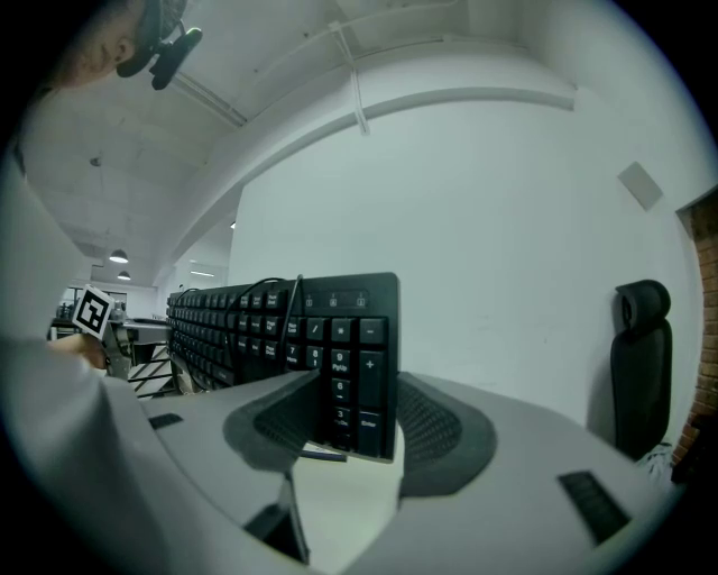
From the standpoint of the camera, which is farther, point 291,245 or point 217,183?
point 217,183

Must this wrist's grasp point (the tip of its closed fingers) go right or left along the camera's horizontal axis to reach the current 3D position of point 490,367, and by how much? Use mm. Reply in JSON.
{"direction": "right", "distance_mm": 387}

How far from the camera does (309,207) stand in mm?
714

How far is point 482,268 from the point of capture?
1.433ft

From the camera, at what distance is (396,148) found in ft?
1.90

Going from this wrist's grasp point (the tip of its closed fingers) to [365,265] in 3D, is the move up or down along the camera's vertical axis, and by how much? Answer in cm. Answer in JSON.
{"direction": "up", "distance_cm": 13.0}

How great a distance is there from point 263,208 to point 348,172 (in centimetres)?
56.2

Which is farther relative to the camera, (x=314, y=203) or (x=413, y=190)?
(x=314, y=203)

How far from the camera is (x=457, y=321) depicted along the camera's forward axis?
0.45 m

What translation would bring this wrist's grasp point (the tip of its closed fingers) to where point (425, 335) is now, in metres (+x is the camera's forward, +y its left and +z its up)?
(0.376, -0.204, -0.090)

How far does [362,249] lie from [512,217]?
0.52 metres

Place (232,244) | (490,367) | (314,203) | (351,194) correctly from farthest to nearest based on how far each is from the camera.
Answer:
(232,244) > (314,203) > (351,194) > (490,367)

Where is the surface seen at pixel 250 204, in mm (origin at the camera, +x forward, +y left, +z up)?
(933, 724, 546)

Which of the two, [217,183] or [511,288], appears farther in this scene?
[217,183]

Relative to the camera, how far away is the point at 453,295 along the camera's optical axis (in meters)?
0.46

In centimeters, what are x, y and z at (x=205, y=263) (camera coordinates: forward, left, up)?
(325.7, 378.1, 59.9)

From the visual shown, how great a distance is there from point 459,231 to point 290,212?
2.442 feet

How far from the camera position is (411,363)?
488 mm

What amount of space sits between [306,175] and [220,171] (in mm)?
1485

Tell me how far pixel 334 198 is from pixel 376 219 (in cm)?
22.8

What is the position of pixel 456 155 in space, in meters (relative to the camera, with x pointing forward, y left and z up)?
(0.485, -0.355, 0.494)

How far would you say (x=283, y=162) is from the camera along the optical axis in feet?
2.83

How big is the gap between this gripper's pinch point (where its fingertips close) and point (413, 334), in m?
0.43

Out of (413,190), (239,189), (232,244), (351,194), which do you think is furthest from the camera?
(239,189)

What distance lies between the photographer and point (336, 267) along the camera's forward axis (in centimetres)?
62.5

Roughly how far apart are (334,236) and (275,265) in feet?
1.12

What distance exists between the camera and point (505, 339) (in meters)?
0.39
